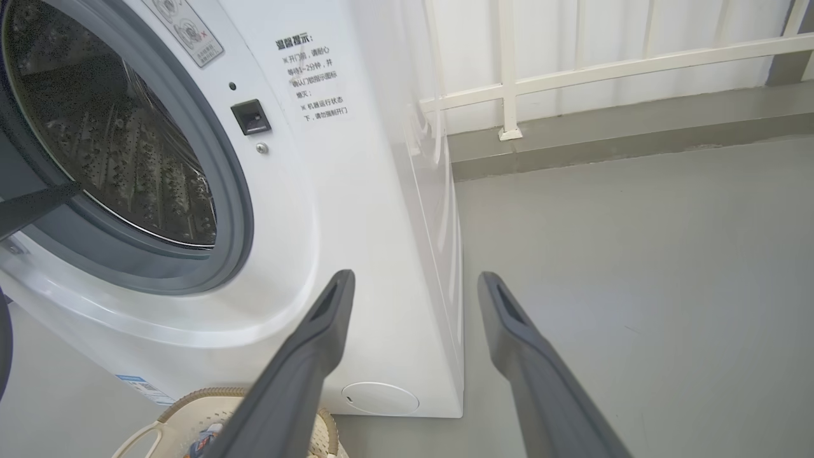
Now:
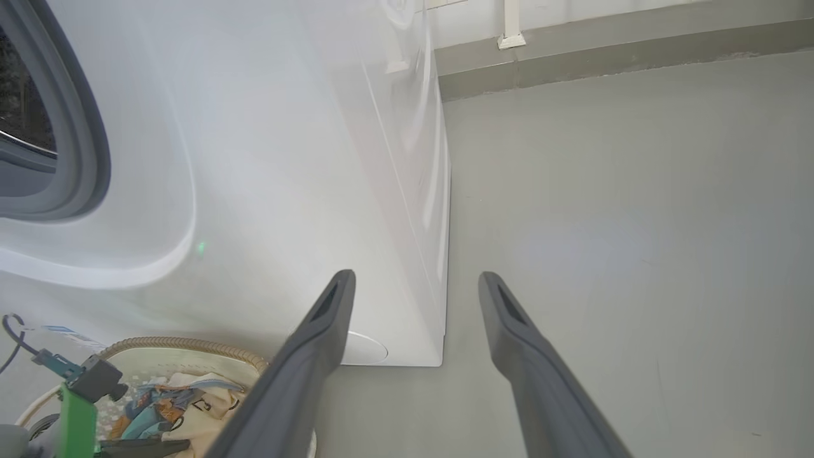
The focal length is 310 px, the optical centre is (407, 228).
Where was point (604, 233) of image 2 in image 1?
[595, 303]
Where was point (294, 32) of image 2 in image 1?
[399, 211]
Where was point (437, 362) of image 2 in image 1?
[459, 414]
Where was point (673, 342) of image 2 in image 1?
[654, 397]
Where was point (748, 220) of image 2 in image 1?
[713, 293]
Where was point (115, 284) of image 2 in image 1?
[207, 341]
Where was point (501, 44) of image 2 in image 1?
[501, 137]
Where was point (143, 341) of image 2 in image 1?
[214, 391]
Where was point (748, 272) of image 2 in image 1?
[714, 338]
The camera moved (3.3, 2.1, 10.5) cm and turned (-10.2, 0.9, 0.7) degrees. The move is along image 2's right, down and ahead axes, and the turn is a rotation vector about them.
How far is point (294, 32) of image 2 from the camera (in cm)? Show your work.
Same point in image 1: (399, 211)
Lens distortion: small
With the camera's turn undone = (399, 211) rotated by (10.2, -0.9, -0.7) degrees = (393, 155)
Shift in y = 155 − 32 = 123 px
Pixels from centre = 155 − 228 = -73 px
Depth = (focal length × move down − pixels from centre × move ahead) ÷ shift = (310 × 2.1 − (-73) × 10.5) ÷ 123 = (651 − (-766.5)) ÷ 123 = 1417.5 ÷ 123 = 11.5 cm
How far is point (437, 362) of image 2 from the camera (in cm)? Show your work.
Same point in image 1: (459, 414)
Lens distortion: small
With the camera's turn undone = (459, 414) rotated by (10.2, -0.9, -0.7) degrees = (452, 345)
Shift in y = 345 − 362 = -17 px
Pixels from centre = 345 − 228 = 117 px
Depth = (focal length × move down − pixels from centre × move ahead) ÷ shift = (310 × 2.1 − 117 × 10.5) ÷ (-17) = (651 − 1228.5) ÷ (-17) = -577.5 ÷ (-17) = 34.0 cm
